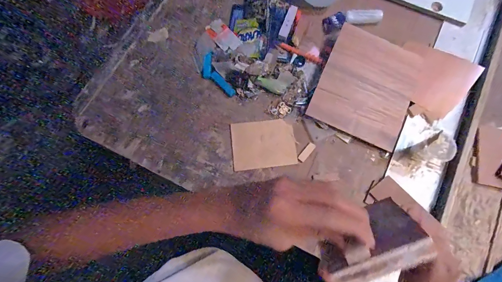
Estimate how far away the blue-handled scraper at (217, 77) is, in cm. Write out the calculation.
Edge pixels: (205, 54), (231, 97)
True span ≈ 13.9 cm
Apparent span = √((231 − 205)² + (97 − 54)²) = 50 px
Focal length ≈ 250 px
Depth = focal length × true span / apparent span = 250 × 13.9 / 50 = 69.5 cm
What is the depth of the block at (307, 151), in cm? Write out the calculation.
Edge pixels: (313, 143), (299, 161)
True span ≈ 6.1 cm
Apparent span = √((313 − 299)² + (161 − 143)²) = 23 px
Depth = focal length × true span / apparent span = 250 × 6.1 / 23 = 66.3 cm
